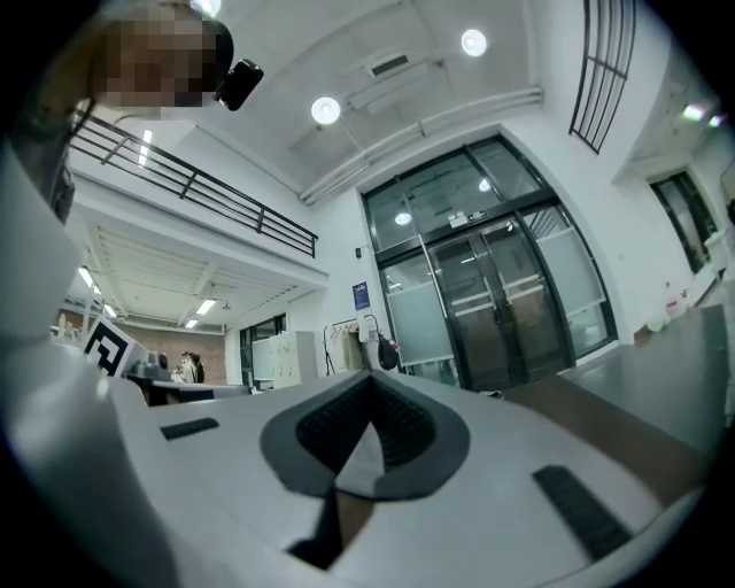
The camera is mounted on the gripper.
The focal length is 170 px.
Q: Tell me the distance from the viewpoint to the point at (404, 175).
A: Approx. 11.2 ft
Q: Based on this photo, what's the distance between the point at (402, 242) and the point at (283, 134)?
A: Approx. 11.3 ft
Q: Is it more than 7 ft from the camera to the point at (402, 242)? Reply YES or NO.
A: YES
Q: the depth at the point at (355, 195)?
A: Approx. 11.6 ft
Q: In this picture, how far from the camera is the point at (434, 261)?
A: Approx. 9.0 ft
Q: How far is the point at (254, 217) from where the picture was taken?
A: Approx. 8.2 ft
Q: Depth estimate for the point at (245, 157), please.
A: Approx. 8.4 ft
Q: Any idea how far the point at (245, 157) is from the point at (254, 217)?
A: Approx. 5.2 ft
